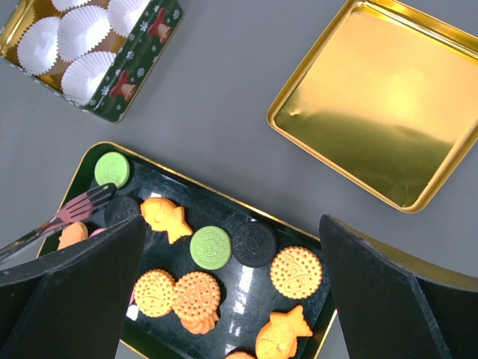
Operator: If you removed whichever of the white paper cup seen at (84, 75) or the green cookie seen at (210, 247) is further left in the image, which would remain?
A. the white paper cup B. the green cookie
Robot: B. the green cookie
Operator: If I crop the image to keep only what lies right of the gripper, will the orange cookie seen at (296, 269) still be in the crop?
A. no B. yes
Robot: B. yes
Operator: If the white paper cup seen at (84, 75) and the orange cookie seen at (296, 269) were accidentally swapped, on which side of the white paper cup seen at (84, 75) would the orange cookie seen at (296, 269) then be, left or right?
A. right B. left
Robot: B. left
